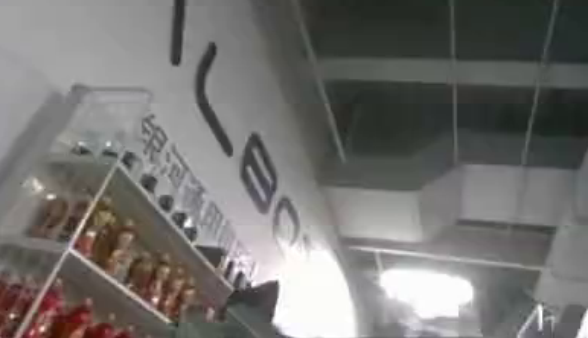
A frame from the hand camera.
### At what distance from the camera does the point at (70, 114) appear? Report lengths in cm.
189.6

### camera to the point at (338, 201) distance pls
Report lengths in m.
5.225

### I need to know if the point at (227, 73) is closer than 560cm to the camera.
Yes

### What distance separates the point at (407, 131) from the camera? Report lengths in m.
5.145

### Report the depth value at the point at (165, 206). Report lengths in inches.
81.8

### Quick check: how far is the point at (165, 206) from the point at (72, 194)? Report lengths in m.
0.340

